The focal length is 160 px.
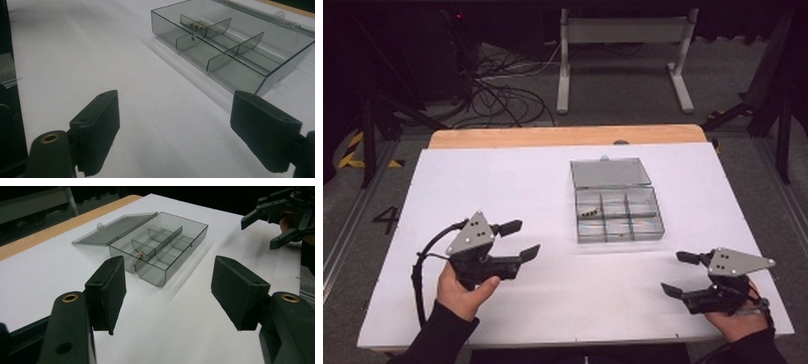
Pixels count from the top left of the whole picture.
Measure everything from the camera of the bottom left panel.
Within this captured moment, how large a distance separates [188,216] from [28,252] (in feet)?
1.377

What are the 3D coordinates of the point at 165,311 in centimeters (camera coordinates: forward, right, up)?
(24.6, 1.2, -5.6)

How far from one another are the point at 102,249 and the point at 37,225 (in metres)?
1.721

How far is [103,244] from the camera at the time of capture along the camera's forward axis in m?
0.301

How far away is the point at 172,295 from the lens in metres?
0.270

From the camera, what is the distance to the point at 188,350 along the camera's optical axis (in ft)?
0.670

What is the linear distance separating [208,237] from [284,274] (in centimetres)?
17.7

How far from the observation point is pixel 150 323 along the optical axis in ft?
0.760

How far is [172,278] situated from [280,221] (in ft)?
0.832

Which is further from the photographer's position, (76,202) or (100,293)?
(76,202)

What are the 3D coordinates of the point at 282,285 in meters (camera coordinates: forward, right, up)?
(0.290, 0.227, -0.018)

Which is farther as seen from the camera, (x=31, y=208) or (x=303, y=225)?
(x=31, y=208)

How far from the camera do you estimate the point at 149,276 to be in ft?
0.901

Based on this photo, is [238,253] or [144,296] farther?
[238,253]

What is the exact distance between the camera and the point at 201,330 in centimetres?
22.5

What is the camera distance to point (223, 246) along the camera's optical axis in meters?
0.377

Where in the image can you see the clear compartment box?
(160,249)

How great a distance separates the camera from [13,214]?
1312 mm
